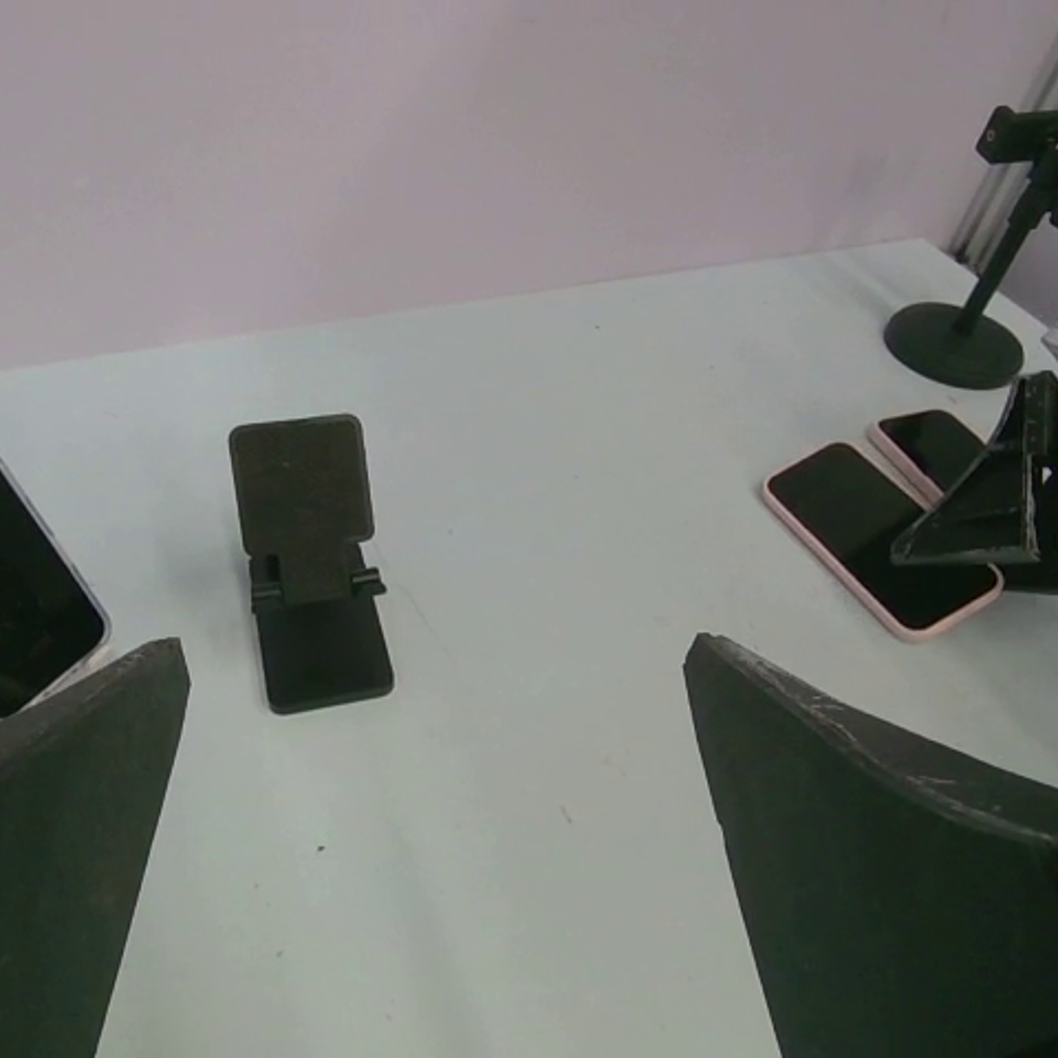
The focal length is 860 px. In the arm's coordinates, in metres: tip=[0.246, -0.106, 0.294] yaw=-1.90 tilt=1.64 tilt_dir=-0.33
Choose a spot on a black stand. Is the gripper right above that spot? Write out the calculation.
Black stand: at (300, 472)
Where the gripper would land: (416, 1051)
Gap right in the picture: about -0.064 m
Gap up in the picture: about 0.233 m
Picture right, in the arm's axes = (cos(yaw), sin(yaw)) = (cos(-1.90), sin(-1.90)) = (-0.323, -0.946)
Picture up, in the arm's axes = (-sin(yaw), cos(yaw)) = (0.946, -0.323)
Move = gap right * picture right + gap up * picture up = -0.064 * (-0.323, -0.946) + 0.233 * (0.946, -0.323) = (0.241, -0.015) m
Target = tip + move = (0.246, -0.106) + (0.241, -0.015) = (0.487, -0.121) m
Length of the move = sqrt(0.241^2 + (-0.015)^2) = 0.241 m
Lined up (within 0.02 m)? 0.241 >= 0.02, so no
